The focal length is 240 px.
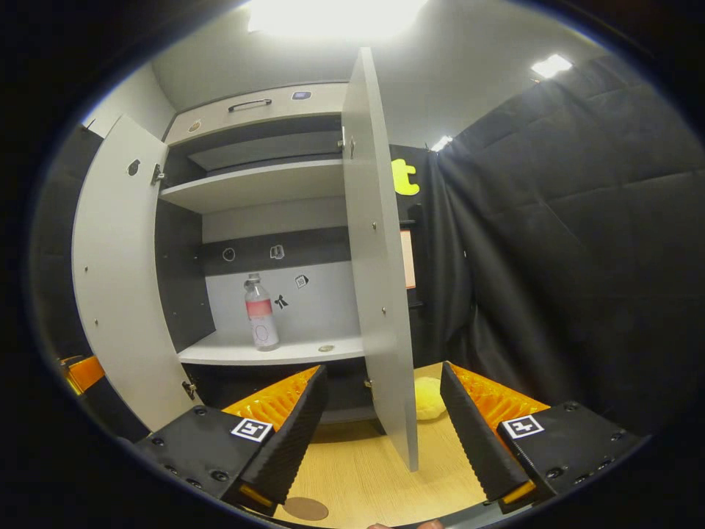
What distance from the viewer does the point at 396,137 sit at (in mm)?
1383

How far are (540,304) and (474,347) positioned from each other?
450 millimetres

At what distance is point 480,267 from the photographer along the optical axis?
1.00 metres

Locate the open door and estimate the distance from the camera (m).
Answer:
(381, 257), 0.220 m

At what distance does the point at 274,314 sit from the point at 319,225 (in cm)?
32.8

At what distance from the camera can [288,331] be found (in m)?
0.65

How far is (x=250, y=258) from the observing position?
0.64 metres

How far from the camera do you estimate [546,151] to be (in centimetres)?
54.5

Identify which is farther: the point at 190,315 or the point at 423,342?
the point at 423,342

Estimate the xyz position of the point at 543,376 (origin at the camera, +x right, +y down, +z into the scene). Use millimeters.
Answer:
(738, 509, 585)

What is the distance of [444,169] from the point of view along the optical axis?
1270 millimetres

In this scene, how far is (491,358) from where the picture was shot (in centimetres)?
87.3

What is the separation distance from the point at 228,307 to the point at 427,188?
4.113ft

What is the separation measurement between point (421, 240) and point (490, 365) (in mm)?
803

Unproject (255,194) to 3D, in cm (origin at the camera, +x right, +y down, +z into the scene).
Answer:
(-24.8, -19.8, 52.8)

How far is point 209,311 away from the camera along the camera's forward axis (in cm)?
59.8

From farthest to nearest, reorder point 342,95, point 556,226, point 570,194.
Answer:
point 556,226 → point 570,194 → point 342,95

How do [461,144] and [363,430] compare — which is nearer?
[363,430]
